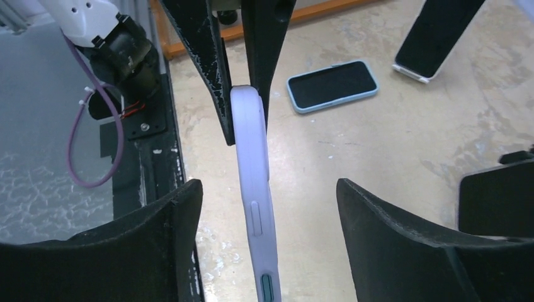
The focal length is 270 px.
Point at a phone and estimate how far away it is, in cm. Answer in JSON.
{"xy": [327, 87], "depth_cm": 47.7}
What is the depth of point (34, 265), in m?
0.047
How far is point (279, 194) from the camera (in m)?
0.417
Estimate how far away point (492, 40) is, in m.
0.510
